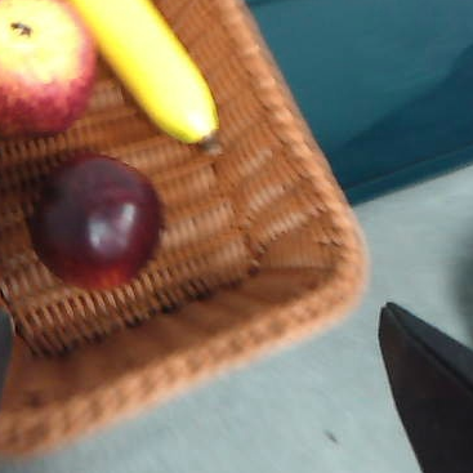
Q1. Measured side to side, is the dark maroon plum larger than 24 mm?
A: Yes B: No
A1. A

Q2. Given the dark maroon plum and the brown wicker basket, return the one farther from the camera.
A: the brown wicker basket B: the dark maroon plum
A2. A

